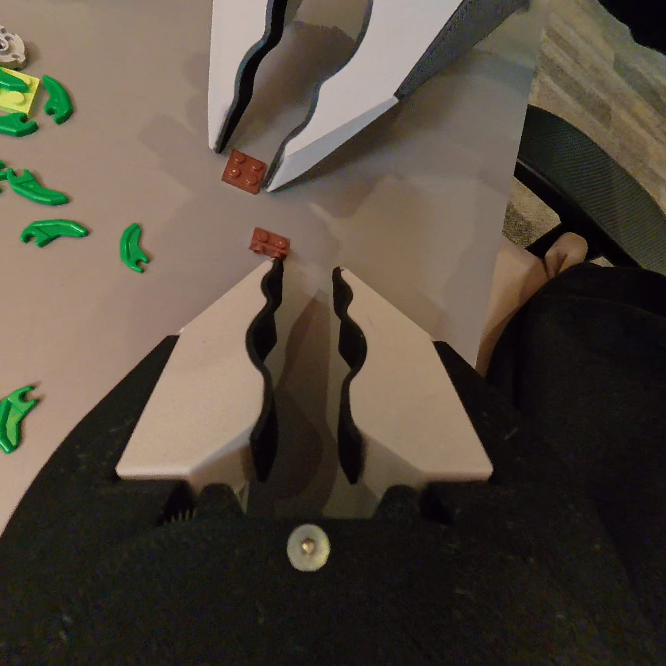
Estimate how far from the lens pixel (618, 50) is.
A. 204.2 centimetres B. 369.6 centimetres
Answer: A
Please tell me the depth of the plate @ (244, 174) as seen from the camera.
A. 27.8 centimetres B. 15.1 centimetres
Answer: B
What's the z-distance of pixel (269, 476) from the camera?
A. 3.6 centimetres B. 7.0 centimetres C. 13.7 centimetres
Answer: C
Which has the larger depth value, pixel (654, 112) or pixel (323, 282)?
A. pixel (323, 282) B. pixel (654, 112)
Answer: B
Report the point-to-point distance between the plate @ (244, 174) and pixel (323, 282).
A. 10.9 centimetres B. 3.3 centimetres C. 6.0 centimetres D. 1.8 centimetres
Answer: C
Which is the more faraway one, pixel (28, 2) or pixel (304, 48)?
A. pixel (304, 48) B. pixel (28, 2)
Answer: A
